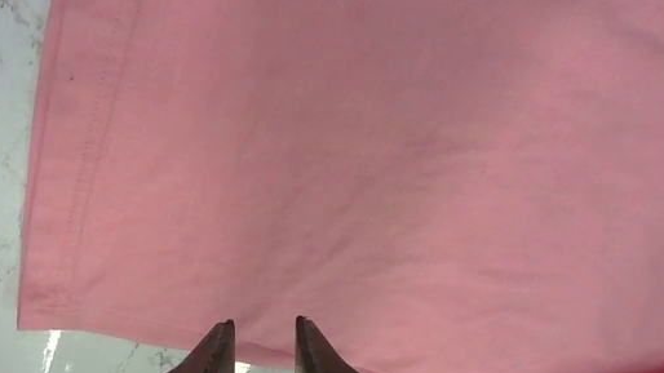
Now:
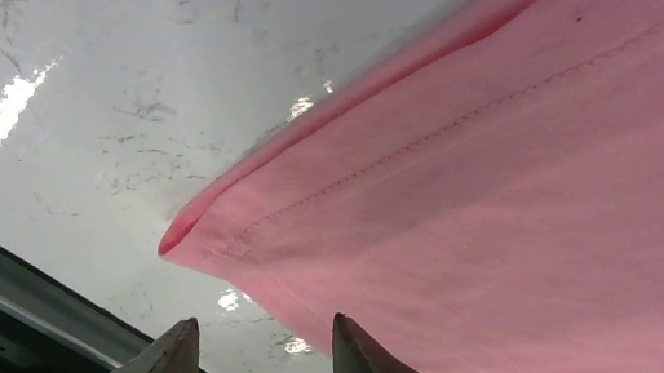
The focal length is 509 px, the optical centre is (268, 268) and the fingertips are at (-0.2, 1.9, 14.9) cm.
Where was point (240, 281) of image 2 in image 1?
[88, 325]
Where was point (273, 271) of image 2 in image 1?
[98, 304]
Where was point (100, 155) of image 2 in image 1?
out of view
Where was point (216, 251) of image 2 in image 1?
[48, 307]
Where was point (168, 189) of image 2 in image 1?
[4, 287]
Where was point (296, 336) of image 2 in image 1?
[166, 349]
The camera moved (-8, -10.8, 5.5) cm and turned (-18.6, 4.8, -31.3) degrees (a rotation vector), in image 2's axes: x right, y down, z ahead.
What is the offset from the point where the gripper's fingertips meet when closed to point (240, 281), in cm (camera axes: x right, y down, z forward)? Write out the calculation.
Same point in image 1: (88, 325)
Lens distortion: small
Without the rotation = (88, 325) rotated by (18.6, -4.8, 31.3) degrees = (73, 41)
Shift in y = 41 − 281 = -240 px
Pixels from centre = 41 − 268 = -227 px
Depth = (focal length × move down − pixels from centre × move ahead) / shift = (509 × (-10.8) − (-227) × 5.5) / (-240) = (-5497.2 − (-1248.5)) / (-240) = -4248.7 / (-240) = 17.7 cm
Right of the camera = (x − centre x) × depth / focal length = (240 − 268) × 17.7 / 509 = -1.0 cm
Down from the camera = (y − centre y) × depth / focal length = (281 − 268) × 17.7 / 509 = 0.5 cm
From the fingertips = (right, down, depth) − fingertips = (-1.0, 0.5, 17.7) − (-0.2, 1.9, 14.9) = (-0.8, -1.4, 2.8) cm
Is that point where the fingertips would close? no
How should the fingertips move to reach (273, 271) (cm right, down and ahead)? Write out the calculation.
Same point in image 1: (98, 304)
Lens distortion: small
Without the rotation = (98, 304) rotated by (18.6, -4.8, 31.3) degrees = (92, 26)
Shift in y = 26 − 271 = -245 px
Pixels from centre = 26 − 268 = -242 px
Depth = (focal length × move down − pixels from centre × move ahead) / shift = (509 × (-10.8) − (-242) × 5.5) / (-245) = (-5497.2 − (-1331)) / (-245) = -4166.2 / (-245) = 17.0 cm
Right of the camera = (x − centre x) × depth / focal length = (273 − 268) × 17.0 / 509 = 0.2 cm
Down from the camera = (y − centre y) × depth / focal length = (271 − 268) × 17.0 / 509 = 0.1 cm
From the fingertips = (right, down, depth) − fingertips = (0.2, 0.1, 17.0) − (-0.2, 1.9, 14.9) = (0.4, -1.8, 2.1) cm
Is that point where the fingertips would close? no
